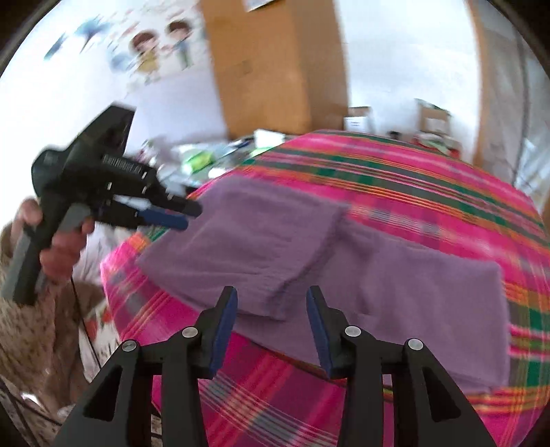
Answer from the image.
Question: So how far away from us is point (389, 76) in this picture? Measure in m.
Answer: About 0.945 meters

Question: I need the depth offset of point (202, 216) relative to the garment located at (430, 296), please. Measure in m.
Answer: About 0.148 meters

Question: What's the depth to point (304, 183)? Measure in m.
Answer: About 0.368 meters

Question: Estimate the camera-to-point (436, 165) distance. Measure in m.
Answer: About 0.376 meters

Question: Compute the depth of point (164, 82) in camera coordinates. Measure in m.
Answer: About 1.051 meters

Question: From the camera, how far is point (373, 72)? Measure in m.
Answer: About 0.999 meters

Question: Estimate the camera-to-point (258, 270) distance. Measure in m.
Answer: About 0.209 meters

